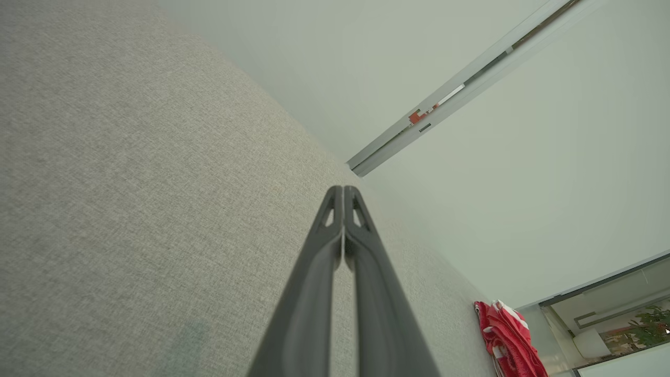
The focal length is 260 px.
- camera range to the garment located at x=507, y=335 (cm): 42.5
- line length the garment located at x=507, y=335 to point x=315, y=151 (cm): 45.3
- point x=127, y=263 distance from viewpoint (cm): 14.7
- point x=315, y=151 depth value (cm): 40.2
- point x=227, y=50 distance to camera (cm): 64.9
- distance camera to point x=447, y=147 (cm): 73.7
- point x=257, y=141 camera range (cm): 29.7
